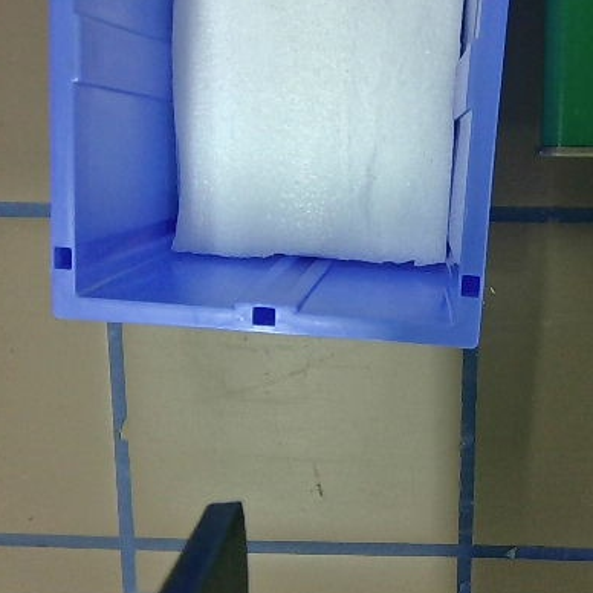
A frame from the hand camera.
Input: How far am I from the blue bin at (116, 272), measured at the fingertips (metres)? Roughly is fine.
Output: 0.26 m
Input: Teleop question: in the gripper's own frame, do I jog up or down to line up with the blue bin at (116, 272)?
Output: up
